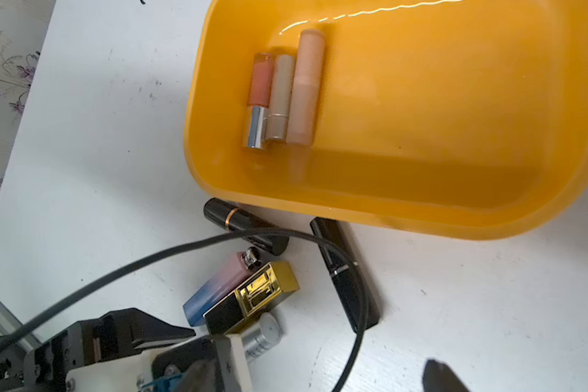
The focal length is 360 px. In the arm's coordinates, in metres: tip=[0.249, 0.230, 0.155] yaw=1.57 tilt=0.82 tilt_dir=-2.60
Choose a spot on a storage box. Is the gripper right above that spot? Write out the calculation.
Storage box: at (463, 108)
Where the gripper would land: (431, 312)
Offset right in the picture ≈ 0.027 m
Offset up in the picture ≈ 0.118 m
Picture right, in the arm's axes = (cos(yaw), sin(yaw)) = (cos(1.57), sin(1.57)) = (0.001, 1.000)
Picture up, in the arm's axes = (-sin(yaw), cos(yaw)) = (-1.000, 0.001)
Move = offset right * picture right + offset up * picture up = 0.027 * (0.001, 1.000) + 0.118 * (-1.000, 0.001) = (-0.118, 0.027) m
Target = tip + move = (0.249, 0.230) + (-0.118, 0.027) = (0.131, 0.257) m
Distance to move = sqrt((-0.118)^2 + 0.027^2) = 0.121 m
Lined up (within 0.02 m)? 0.121 >= 0.02, so no
